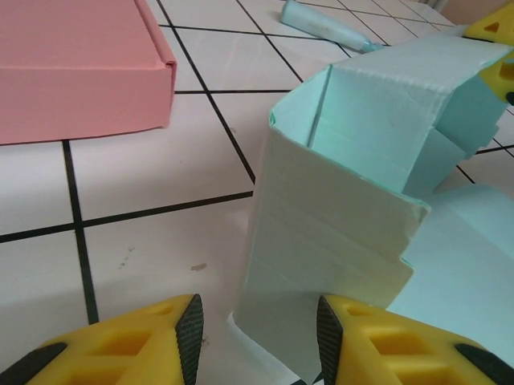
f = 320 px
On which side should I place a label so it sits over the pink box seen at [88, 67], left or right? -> Left.
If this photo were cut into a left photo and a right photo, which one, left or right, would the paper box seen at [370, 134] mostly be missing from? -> Left.
